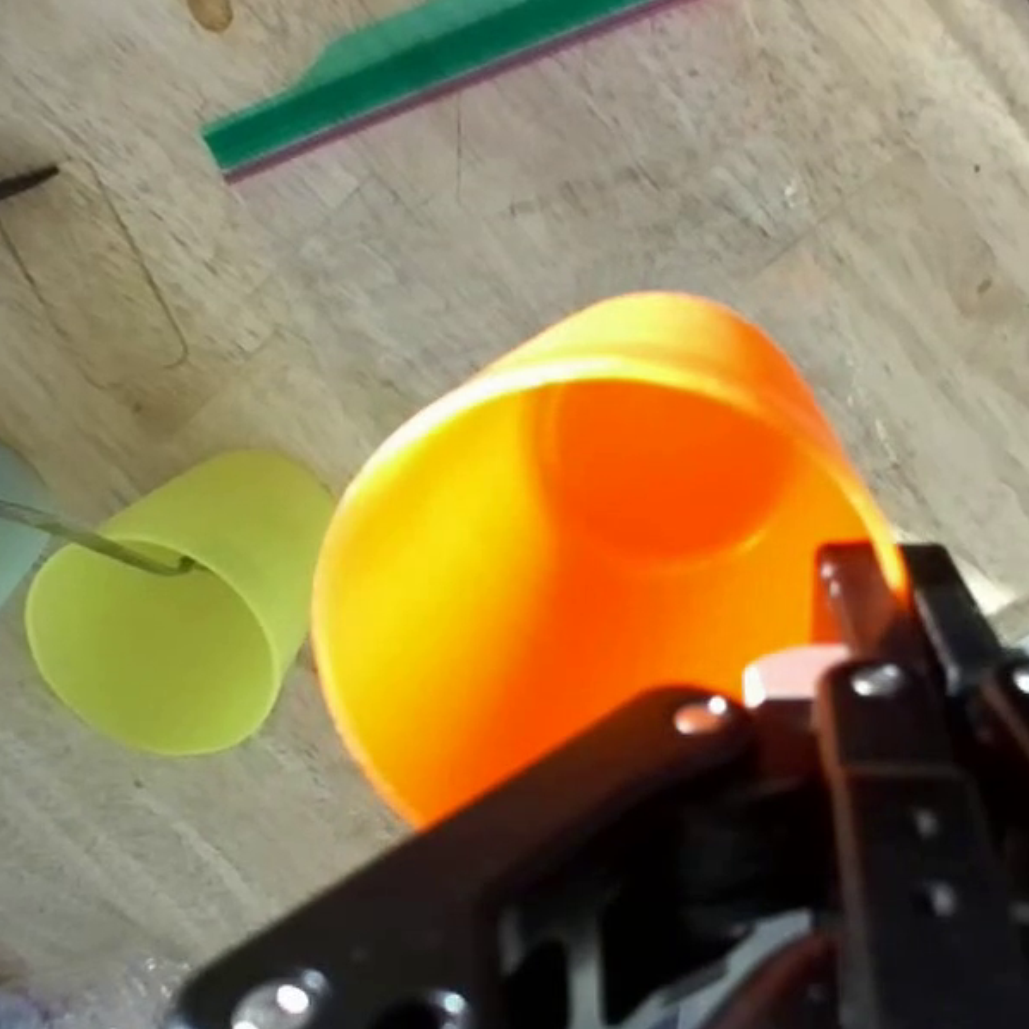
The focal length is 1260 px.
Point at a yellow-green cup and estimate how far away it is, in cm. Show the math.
Location: (176, 604)
Endpoints: (134, 503), (269, 717)
Size in the image = sqrt((269 - 134)^2 + (717 - 503)^2) = 253 px
Real size ≈ 7.3 cm
Distance = focal length * real size / size in the image = 1260 * 7.3 / 253 = 36.4 cm
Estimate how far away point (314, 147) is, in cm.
38.4
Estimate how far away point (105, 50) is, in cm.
37.9
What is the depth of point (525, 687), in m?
0.208
